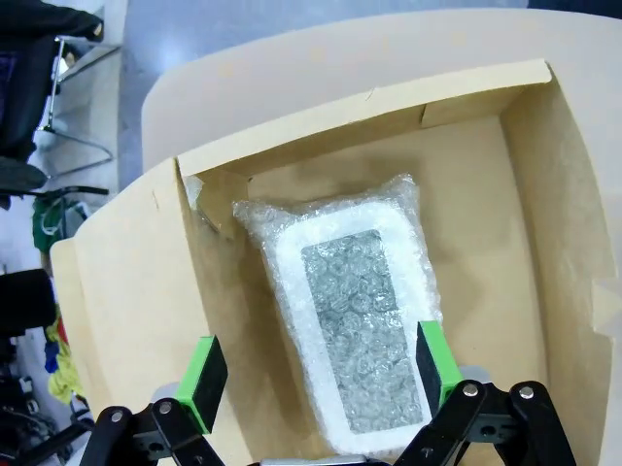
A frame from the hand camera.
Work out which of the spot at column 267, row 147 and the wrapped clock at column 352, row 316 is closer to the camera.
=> the spot at column 267, row 147
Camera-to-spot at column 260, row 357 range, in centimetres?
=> 20 cm
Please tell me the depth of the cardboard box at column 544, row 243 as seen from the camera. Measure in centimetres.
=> 18 cm
